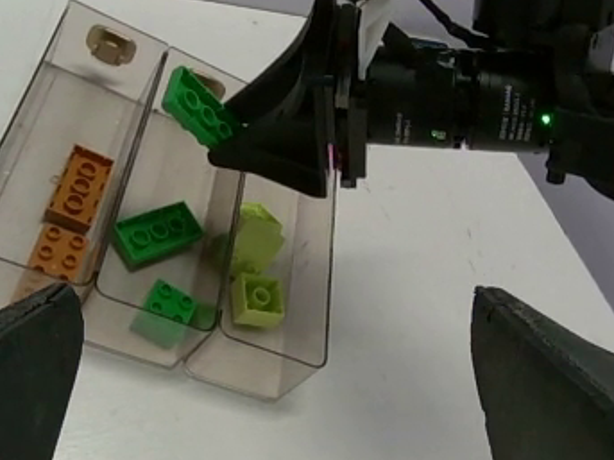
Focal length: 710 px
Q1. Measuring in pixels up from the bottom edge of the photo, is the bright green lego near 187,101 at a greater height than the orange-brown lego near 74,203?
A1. yes

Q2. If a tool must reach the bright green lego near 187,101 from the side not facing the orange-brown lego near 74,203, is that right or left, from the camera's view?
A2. right

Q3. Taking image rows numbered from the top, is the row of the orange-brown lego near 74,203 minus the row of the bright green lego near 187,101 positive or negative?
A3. positive

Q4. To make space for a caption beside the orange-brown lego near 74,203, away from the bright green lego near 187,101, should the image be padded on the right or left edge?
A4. left

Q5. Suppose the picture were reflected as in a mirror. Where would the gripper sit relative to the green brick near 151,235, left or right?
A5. left

